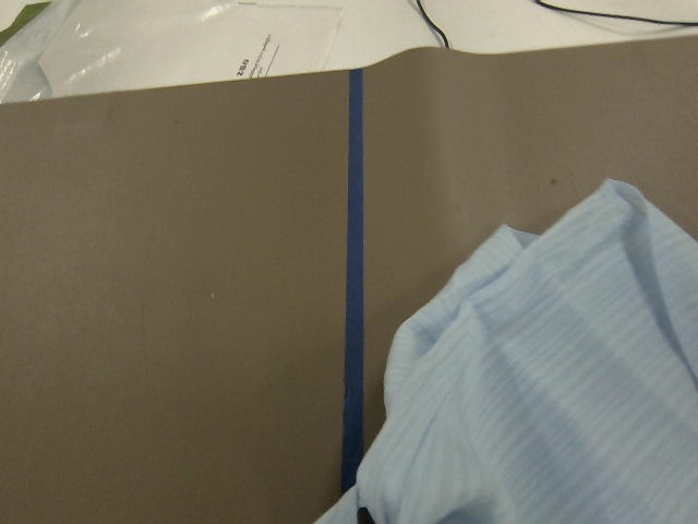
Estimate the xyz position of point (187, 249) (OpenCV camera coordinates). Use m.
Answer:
(-0.102, -0.010, 0.319)

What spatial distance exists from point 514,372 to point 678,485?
0.267ft

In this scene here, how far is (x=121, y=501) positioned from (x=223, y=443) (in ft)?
0.18

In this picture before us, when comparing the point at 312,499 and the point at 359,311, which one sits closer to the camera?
the point at 312,499

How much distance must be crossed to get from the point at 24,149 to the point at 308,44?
12.39 inches

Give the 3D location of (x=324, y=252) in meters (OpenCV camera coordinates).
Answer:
(-0.015, -0.007, 0.304)

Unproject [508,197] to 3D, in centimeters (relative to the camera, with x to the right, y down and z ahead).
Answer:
(9.6, -4.1, 30.6)

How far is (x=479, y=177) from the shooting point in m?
0.32

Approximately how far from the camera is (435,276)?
28.6cm

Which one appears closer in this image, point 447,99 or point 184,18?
point 447,99

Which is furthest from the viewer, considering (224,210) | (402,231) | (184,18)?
(184,18)

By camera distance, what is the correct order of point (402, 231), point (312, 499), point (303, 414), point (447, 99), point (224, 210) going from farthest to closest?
1. point (447, 99)
2. point (224, 210)
3. point (402, 231)
4. point (303, 414)
5. point (312, 499)

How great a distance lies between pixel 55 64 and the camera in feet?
1.81

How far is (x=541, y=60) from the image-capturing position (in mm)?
360

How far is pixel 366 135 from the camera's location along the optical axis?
1.136 ft

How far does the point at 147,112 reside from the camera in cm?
38.8

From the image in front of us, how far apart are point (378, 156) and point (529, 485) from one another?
0.21m

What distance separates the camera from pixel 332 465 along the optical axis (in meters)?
0.24

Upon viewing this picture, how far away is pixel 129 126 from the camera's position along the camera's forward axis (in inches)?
15.10

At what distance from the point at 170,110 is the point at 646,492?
0.38 m

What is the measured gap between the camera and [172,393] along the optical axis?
0.893ft

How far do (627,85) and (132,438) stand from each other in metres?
0.37

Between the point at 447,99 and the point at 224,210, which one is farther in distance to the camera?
the point at 447,99
